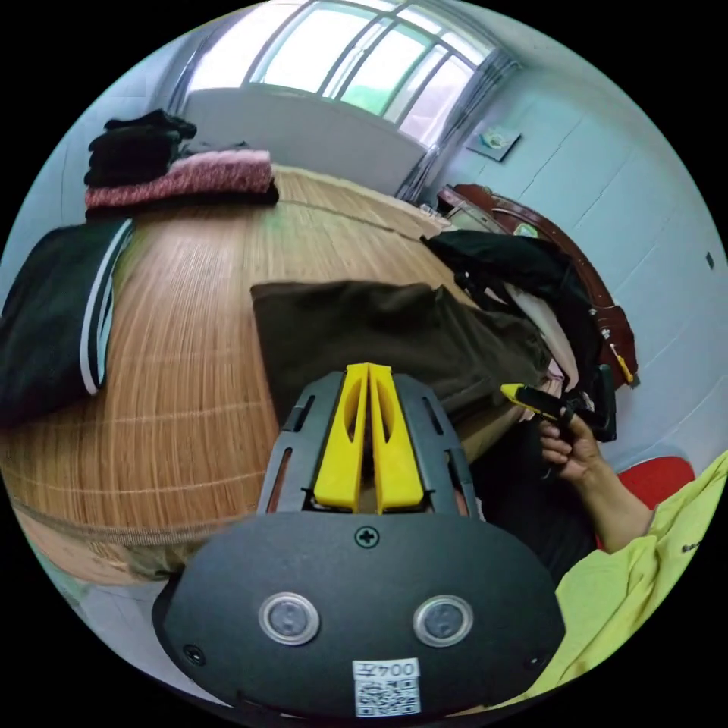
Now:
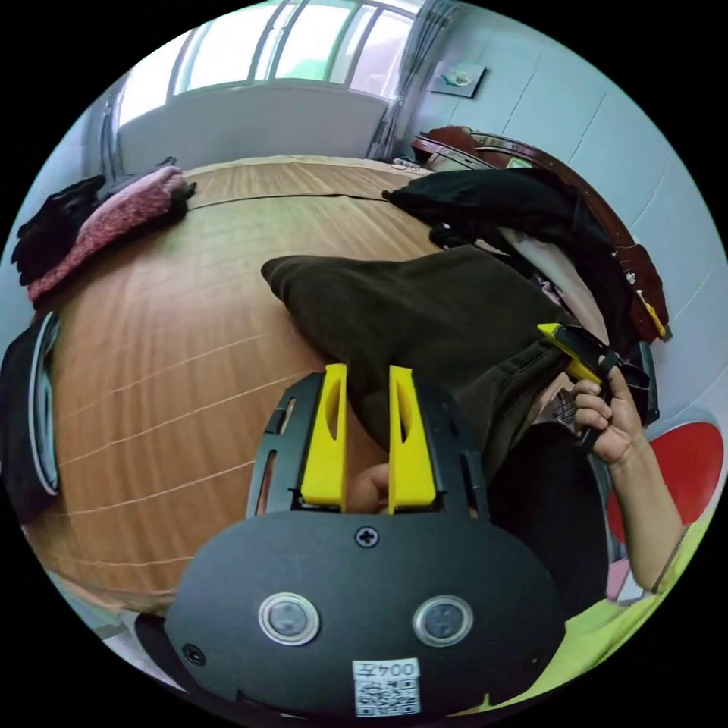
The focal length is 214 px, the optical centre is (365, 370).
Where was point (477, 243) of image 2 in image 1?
[486, 291]
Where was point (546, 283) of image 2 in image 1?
[533, 327]
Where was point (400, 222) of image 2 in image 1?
[435, 264]
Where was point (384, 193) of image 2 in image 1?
[422, 238]
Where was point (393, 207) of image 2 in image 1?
[429, 251]
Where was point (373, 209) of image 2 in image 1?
[414, 249]
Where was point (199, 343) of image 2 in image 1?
hidden
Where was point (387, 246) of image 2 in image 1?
[430, 280]
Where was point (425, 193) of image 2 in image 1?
[453, 245]
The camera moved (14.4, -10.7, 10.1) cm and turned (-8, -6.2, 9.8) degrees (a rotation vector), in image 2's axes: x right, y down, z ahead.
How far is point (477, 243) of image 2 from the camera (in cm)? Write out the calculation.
Same point in image 1: (486, 291)
Lens distortion: too large to triangulate
Depth by eye: about 51.3 cm
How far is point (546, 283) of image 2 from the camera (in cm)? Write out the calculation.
Same point in image 1: (533, 327)
Lens distortion: too large to triangulate
Depth by eye: about 43.3 cm
